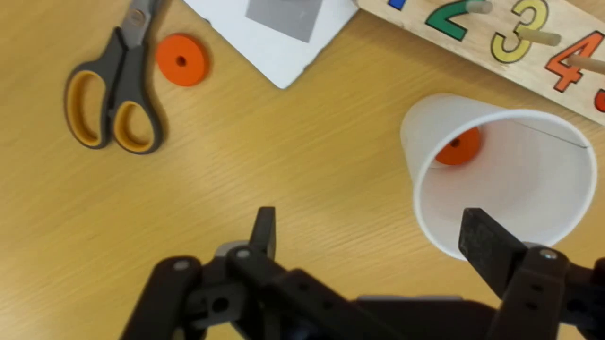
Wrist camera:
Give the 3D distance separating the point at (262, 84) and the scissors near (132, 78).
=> About 4 inches.
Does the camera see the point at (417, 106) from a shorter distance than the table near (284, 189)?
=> Yes.
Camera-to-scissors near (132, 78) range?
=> About 10 inches.
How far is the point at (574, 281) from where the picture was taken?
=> About 4 inches.
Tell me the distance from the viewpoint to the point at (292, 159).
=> About 11 inches.
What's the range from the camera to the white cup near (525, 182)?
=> About 8 inches.
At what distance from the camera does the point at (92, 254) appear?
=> About 14 inches.
